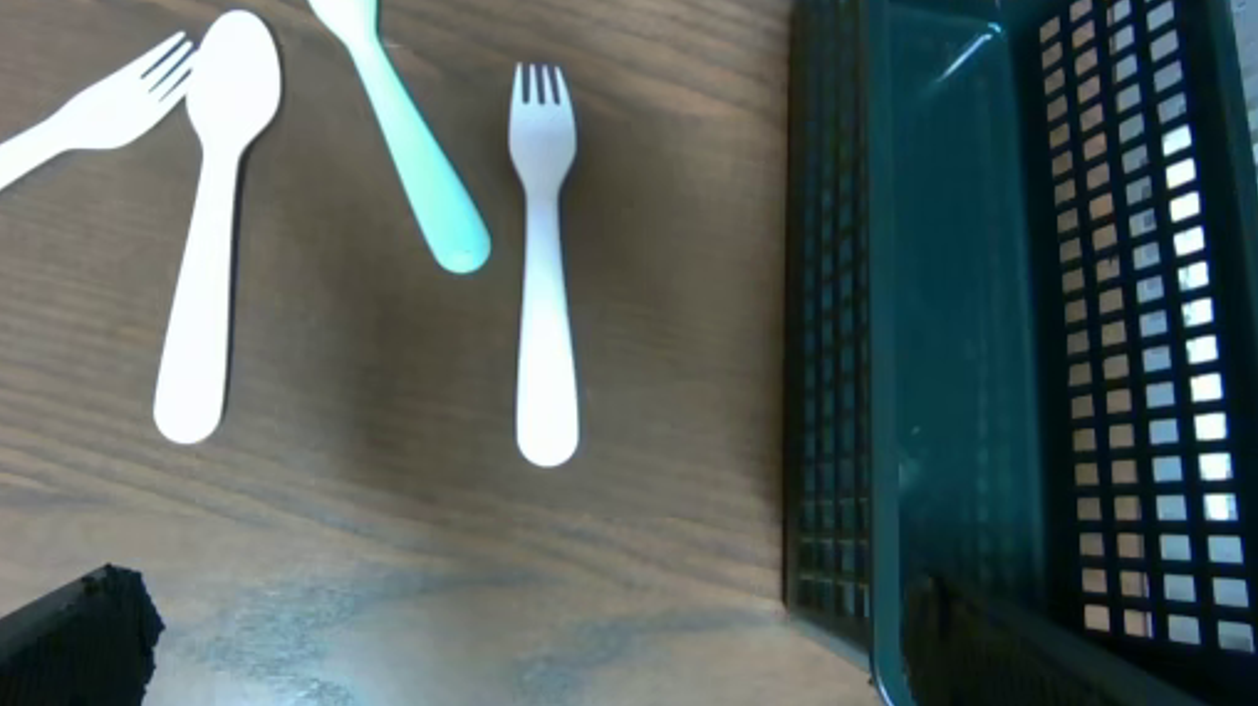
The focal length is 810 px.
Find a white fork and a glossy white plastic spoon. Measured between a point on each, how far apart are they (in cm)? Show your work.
White fork: at (543, 130), depth ≈ 31.5 cm
Glossy white plastic spoon: at (234, 90), depth ≈ 30.3 cm
Difference in the image plane ≈ 11.8 cm
Depth difference = 31.5 − 30.3 = 1.2 cm
Total distance = √(difference in the image plane² + depth difference²) = √(11.8² + 1.2²) = 11.9 cm
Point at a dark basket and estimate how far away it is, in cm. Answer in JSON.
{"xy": [1038, 432], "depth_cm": 31.0}
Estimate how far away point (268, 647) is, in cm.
26.4
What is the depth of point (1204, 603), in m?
0.239
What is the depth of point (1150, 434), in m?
0.264
